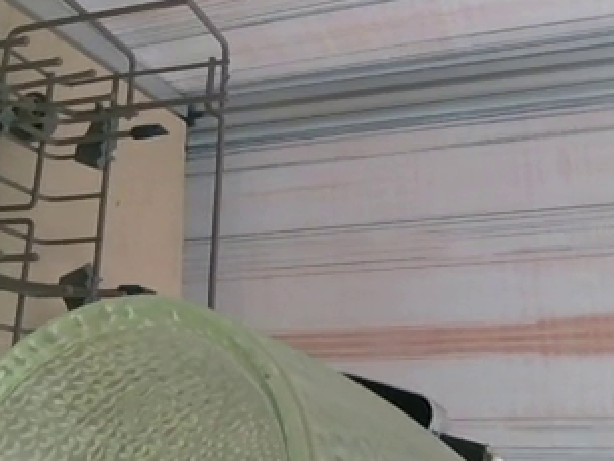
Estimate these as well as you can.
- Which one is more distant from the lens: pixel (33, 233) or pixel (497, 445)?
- Pixel (497, 445) is further away.
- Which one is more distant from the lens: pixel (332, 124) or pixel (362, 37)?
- Pixel (332, 124) is further away.
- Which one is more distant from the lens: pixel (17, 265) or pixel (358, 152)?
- Pixel (358, 152) is further away.
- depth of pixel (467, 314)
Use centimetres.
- Roughly 76.6 cm from the viewpoint.
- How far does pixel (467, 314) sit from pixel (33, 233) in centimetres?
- The distance is about 42.2 cm.
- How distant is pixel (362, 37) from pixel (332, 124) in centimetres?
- Roughly 13.1 cm in a straight line.
